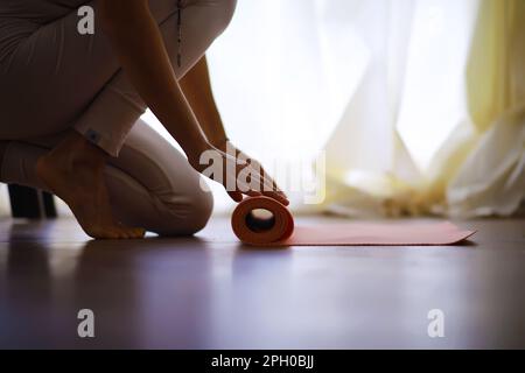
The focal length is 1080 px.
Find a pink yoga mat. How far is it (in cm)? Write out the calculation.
Position in the image: (334, 232)
Edge pixels: (231, 223), (471, 234)
Apparent size = sqrt((471 - 231)^2 + (234 - 223)^2) = 240 px
True size: about 42.0 cm
Depth = focal length * true size / apparent size = 1080 * 42.0 / 240 = 189.0 cm
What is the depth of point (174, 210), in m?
1.986
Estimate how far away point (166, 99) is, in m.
1.696
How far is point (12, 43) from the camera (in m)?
1.812
